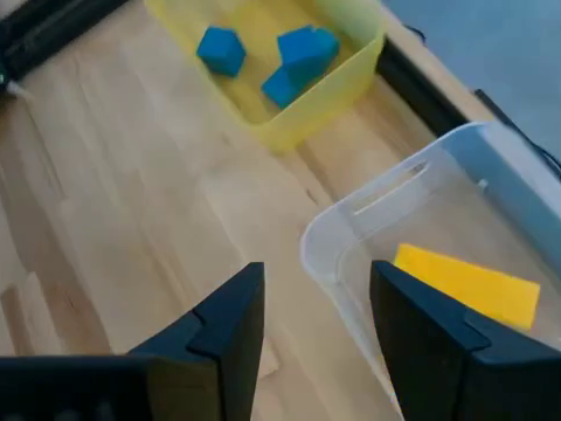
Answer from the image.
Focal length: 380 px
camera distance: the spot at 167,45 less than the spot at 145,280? nope
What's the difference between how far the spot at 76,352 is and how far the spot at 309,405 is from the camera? 55 mm behind.
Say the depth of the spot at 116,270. The spot at 116,270 sits about 340 mm away.
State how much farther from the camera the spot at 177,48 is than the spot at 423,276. Something like 139 mm.
